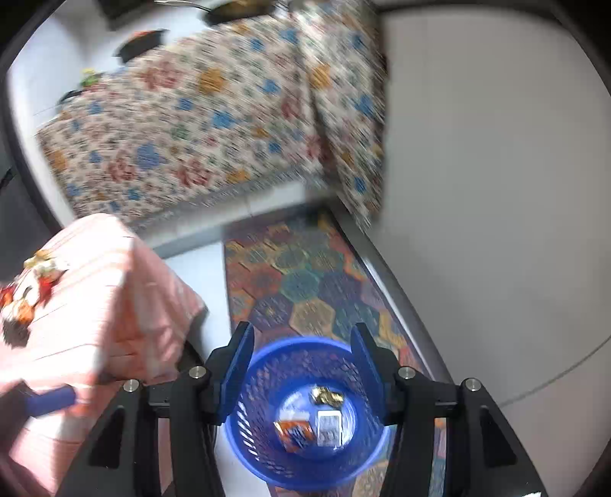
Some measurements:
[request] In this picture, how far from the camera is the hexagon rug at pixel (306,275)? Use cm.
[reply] The camera is 77.7 cm from the hexagon rug at pixel (306,275).
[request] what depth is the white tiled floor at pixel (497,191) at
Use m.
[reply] It's about 0.231 m away.
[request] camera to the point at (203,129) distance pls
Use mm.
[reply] That's 578 mm.
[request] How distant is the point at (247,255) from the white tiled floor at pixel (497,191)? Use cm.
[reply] Around 81.0 cm.
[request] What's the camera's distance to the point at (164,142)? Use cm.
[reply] Around 55.0 cm.
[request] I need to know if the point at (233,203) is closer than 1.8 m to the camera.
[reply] yes
